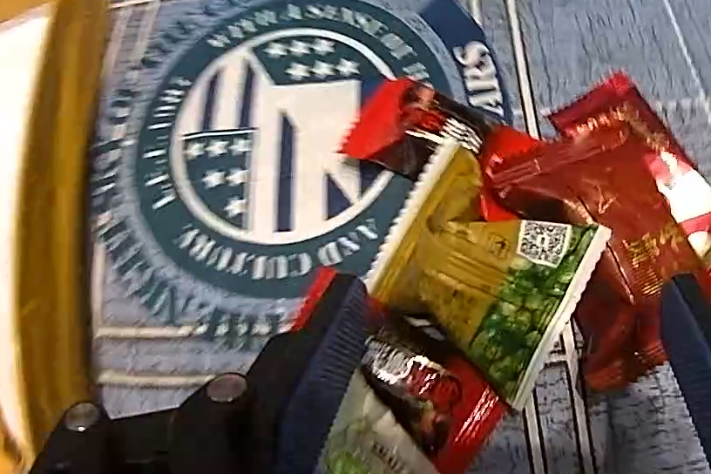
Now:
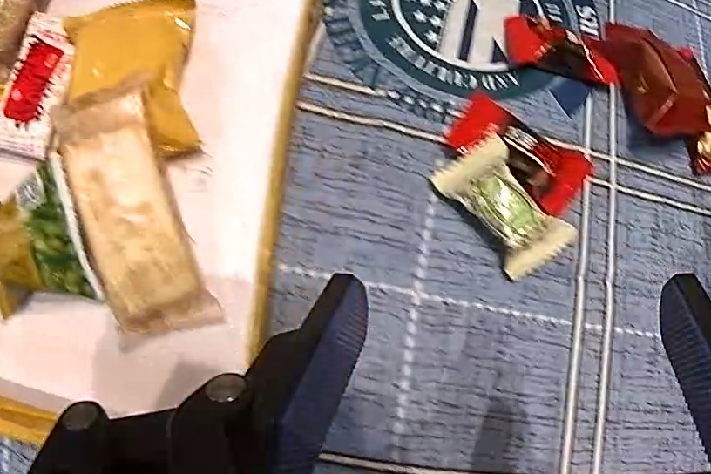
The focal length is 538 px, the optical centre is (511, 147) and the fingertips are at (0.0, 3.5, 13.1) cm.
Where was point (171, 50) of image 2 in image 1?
out of view
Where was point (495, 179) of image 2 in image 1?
[344, 462]
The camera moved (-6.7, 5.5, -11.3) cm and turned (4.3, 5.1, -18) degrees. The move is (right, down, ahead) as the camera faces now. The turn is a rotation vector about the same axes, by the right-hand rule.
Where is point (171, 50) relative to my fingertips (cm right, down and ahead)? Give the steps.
Match in image 1: out of view, so can't triangulate
Depth ~ 18.2 cm
Right of the camera ~ -13.7 cm
Down from the camera ~ -3.9 cm
From the fingertips = (right, down, depth) - fingertips = (-13.7, -3.9, 18.2) - (0.0, 3.5, 13.1) = (-13.7, -7.4, 5.1) cm
Between the fingers? no
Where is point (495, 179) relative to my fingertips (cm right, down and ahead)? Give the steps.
Match in image 1: (344, 462)
Lens distortion: too large to triangulate
Depth ~ 21.8 cm
Right of the camera = (x - centre x) * depth / focal length = (495 - 511) * 21.8 / 538 = -0.6 cm
Down from the camera = (y - centre y) * depth / focal length = (179 - 147) * 21.8 / 538 = 1.3 cm
From the fingertips = (right, down, depth) - fingertips = (-0.6, 1.3, 21.8) - (0.0, 3.5, 13.1) = (-0.6, -2.2, 8.7) cm
Between the fingers? no
